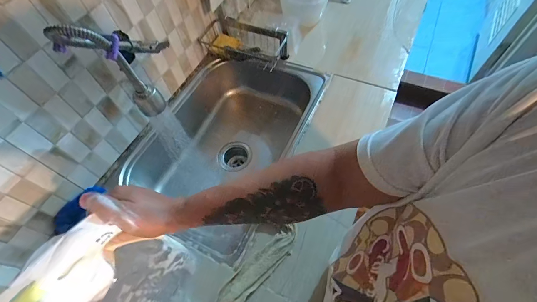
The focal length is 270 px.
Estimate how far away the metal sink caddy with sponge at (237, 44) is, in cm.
81.6
